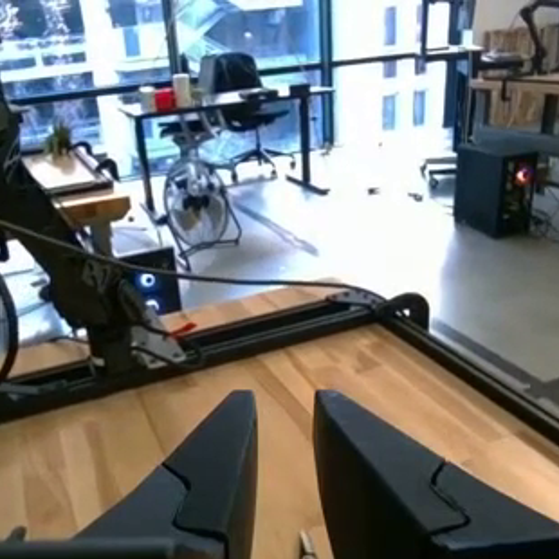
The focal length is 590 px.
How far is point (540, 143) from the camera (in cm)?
332.2
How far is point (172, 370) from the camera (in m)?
0.743
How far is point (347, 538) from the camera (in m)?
0.084
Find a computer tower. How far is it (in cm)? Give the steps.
Pixel: (496, 164)
Endpoints: (493, 237), (497, 145)
Span in the image = sqrt((497 - 493)**2 + (237 - 145)**2) = 92 px
True span ~ 52.1 cm
Depth = focal length * true span / span in the image = 590 * 52.1 / 92 = 334.1 cm
